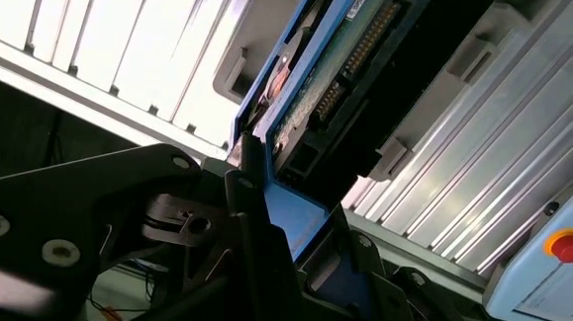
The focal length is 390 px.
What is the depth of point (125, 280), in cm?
136.3
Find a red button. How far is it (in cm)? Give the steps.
Position in the image: (563, 247)
Edges: (562, 237), (562, 262)
Span in pixels = 262 - 237 = 25 px
Real span ~ 2.6 cm
Distance from the camera = focal length * real span / span in pixels = 390 * 2.6 / 25 = 40.6 cm
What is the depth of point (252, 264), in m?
0.082
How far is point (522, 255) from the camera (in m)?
0.434
